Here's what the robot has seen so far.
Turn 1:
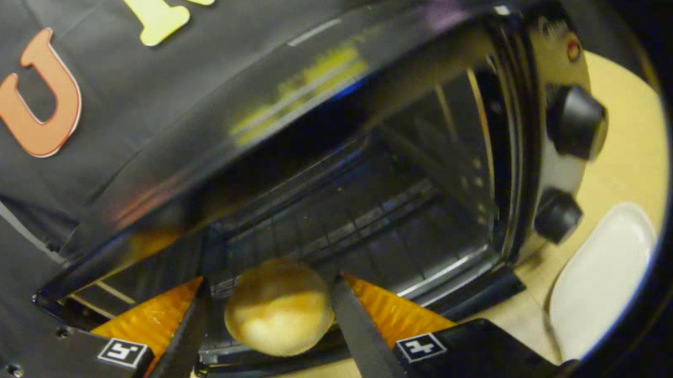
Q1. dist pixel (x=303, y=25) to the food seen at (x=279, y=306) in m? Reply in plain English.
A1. The food seen at (x=279, y=306) lies at a distance from pixel (x=303, y=25) of about 0.503m.

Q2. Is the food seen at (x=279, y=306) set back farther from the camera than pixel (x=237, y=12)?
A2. no

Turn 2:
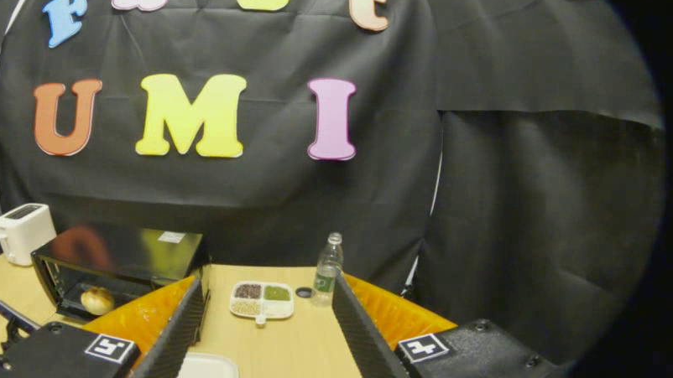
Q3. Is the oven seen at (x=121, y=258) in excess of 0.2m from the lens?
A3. yes

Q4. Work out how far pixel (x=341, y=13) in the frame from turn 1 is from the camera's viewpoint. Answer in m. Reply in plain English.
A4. Measured from the camera, pixel (x=341, y=13) in the frame from turn 1 is 0.413m away.

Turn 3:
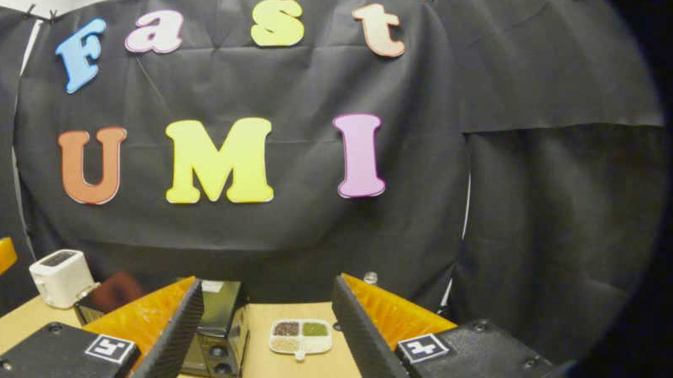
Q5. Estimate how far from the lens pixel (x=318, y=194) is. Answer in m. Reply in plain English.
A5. Along the camera's viewing axis, pixel (x=318, y=194) is 0.852m out.

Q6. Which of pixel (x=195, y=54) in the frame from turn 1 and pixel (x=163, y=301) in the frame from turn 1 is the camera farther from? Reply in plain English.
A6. Checking pixel (x=195, y=54) in the frame from turn 1 against pixel (x=163, y=301) in the frame from turn 1, the farther from the camera turns out to be pixel (x=195, y=54) in the frame from turn 1.

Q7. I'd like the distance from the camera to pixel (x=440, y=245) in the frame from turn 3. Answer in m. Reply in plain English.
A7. The camera sees pixel (x=440, y=245) in the frame from turn 3 at a depth of 0.962m.

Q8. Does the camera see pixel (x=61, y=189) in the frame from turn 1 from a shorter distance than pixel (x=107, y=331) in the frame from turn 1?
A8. no

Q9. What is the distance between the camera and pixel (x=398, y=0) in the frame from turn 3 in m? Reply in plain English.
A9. The camera depth at pixel (x=398, y=0) in the frame from turn 3 is 0.930m.

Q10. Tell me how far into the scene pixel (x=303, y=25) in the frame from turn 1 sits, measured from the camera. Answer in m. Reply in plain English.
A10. Pixel (x=303, y=25) in the frame from turn 1 lies at roughly 0.412m from the camera.

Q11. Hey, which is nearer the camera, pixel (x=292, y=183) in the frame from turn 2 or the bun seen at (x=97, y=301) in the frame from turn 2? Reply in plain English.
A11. Pixel (x=292, y=183) in the frame from turn 2 and the bun seen at (x=97, y=301) in the frame from turn 2 differ in depth, and the closer of them is the bun seen at (x=97, y=301) in the frame from turn 2.

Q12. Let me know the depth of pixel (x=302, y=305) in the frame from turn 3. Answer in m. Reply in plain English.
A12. The distance from the camera to pixel (x=302, y=305) in the frame from turn 3 comes out to 0.777m.

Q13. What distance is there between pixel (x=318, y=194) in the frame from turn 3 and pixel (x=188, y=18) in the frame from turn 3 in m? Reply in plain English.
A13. Taking depth into account, pixel (x=318, y=194) in the frame from turn 3 and pixel (x=188, y=18) in the frame from turn 3 are 0.911m apart.

